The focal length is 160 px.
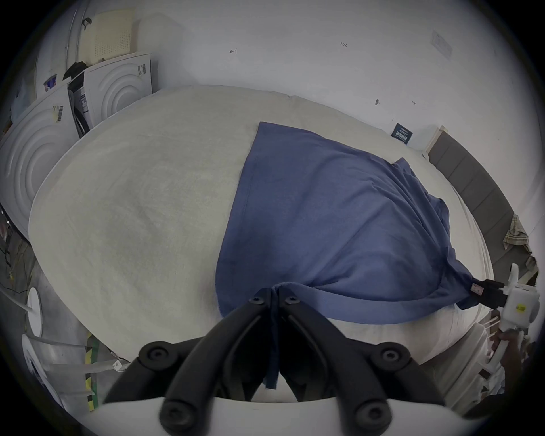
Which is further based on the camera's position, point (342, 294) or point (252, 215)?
point (252, 215)

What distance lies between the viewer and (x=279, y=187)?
0.257 metres

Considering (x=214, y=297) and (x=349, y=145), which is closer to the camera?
(x=214, y=297)

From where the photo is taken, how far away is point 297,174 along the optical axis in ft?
0.938

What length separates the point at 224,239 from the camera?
0.619ft

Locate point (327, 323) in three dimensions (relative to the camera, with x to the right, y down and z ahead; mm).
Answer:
(27, 51, 65)

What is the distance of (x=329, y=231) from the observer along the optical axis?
0.225 meters

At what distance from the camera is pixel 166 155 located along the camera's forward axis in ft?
0.860

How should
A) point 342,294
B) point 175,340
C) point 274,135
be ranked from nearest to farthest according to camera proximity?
point 175,340
point 342,294
point 274,135

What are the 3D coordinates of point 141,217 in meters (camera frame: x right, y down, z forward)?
(-0.185, -0.001, 0.180)

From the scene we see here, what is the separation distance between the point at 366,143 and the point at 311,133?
10.92 inches

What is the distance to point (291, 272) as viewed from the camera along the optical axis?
0.593ft

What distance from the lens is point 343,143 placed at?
43.7cm

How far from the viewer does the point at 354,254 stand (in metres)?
0.209

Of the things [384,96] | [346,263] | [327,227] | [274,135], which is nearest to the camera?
[346,263]

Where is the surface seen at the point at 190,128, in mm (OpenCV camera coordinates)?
(-207, -228, 335)

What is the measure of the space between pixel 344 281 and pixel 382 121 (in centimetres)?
122.3

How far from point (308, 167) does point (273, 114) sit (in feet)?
0.968

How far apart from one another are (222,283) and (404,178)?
0.543 m

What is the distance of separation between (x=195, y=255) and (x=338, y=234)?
19.5 cm

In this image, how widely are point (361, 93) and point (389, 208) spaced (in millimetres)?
963

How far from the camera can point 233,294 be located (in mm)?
151
